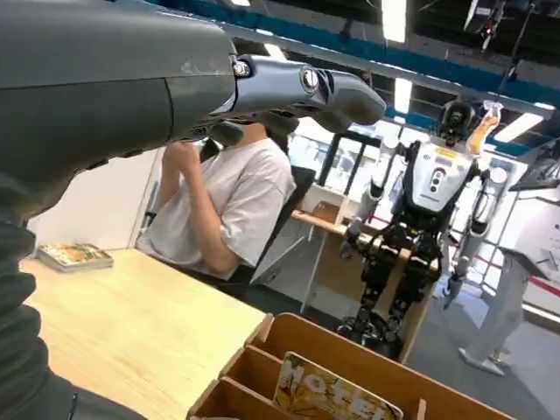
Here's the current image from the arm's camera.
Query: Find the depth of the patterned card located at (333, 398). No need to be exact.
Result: Close to 143 millimetres.
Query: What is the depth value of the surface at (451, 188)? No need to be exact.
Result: Approximately 1850 millimetres.
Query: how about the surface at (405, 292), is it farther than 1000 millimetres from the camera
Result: Yes.
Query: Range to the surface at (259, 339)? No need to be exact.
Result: Roughly 200 millimetres from the viewpoint.
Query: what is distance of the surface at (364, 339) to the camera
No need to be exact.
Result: Looks like 2196 millimetres.
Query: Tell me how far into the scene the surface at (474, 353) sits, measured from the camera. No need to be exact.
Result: I'd estimate 2933 millimetres.
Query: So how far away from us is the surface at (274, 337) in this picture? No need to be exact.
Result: Somewhere near 204 millimetres.
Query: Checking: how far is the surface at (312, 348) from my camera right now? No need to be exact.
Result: Around 198 millimetres.
